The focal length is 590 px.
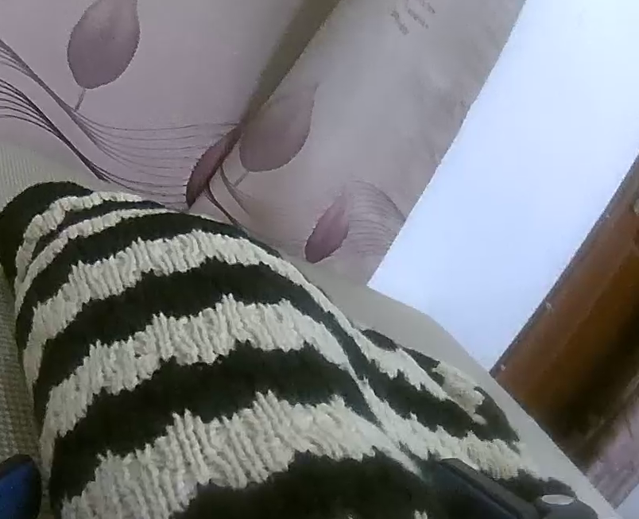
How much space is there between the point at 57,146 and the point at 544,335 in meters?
0.852

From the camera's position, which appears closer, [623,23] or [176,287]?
[176,287]

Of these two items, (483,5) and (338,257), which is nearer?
(483,5)

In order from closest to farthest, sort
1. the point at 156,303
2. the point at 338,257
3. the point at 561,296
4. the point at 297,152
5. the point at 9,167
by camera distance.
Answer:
1. the point at 156,303
2. the point at 9,167
3. the point at 297,152
4. the point at 338,257
5. the point at 561,296

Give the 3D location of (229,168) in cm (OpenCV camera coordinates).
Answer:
(-7.4, -7.6, 48.7)

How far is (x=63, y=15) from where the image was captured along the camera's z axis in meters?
0.357

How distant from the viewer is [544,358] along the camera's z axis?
1030 millimetres

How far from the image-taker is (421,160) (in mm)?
605

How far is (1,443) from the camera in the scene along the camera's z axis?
0.157m

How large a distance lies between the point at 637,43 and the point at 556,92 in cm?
19.3

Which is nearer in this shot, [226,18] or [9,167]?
[9,167]

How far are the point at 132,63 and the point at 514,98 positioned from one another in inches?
17.43

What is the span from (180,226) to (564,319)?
0.966m

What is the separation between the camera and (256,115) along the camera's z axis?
0.470 m

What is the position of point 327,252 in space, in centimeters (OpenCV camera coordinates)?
(0.8, -0.7, 61.4)

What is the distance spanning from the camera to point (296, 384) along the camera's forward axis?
121mm

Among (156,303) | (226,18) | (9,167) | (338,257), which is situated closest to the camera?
(156,303)

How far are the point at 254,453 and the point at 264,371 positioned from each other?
0.070 feet

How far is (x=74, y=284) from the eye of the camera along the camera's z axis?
14.2cm

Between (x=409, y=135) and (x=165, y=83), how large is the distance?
0.828 ft

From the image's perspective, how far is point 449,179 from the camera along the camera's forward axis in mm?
666

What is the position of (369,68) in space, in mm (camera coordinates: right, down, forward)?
(45, -161, 483)

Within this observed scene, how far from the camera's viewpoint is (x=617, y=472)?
1221 millimetres
